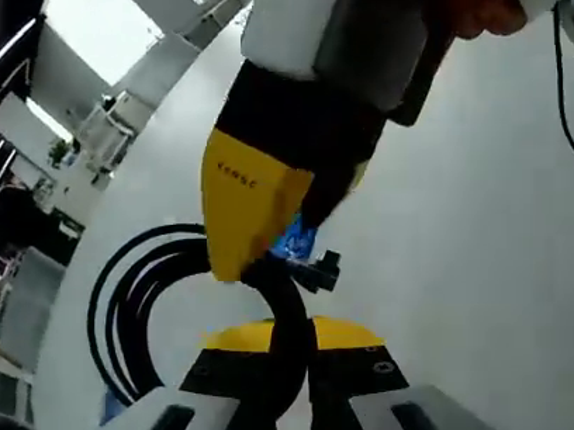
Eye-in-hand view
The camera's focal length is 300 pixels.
which of the spot at pixel (432, 366) and the spot at pixel (187, 17) does the camera see from farther away
Answer: spot at pixel (187, 17)
Tell me how far into the scene the spot at pixel (296, 30) sits, measured from the camera. In centimeters, please. Just the number.
Answer: 6.1
What is the depth value of the spot at pixel (460, 214) (centimeters)? Just the number.
Answer: 20.0
Looking at this photo, what's the depth of the spot at pixel (97, 246) (centimeters)? Just the number.
Answer: 63.8
In the actual world, the spot at pixel (187, 17) is how far from the spot at pixel (97, 246) (centimeters)? Just the number.
Answer: 256.6
how far away is the spot at pixel (117, 94) from the camera in this shot
In centimeters, please. Just the number.
Answer: 365.6
Report the depth value at the spot at pixel (376, 3). In centimeters, please. Just the number.
Answer: 5.7
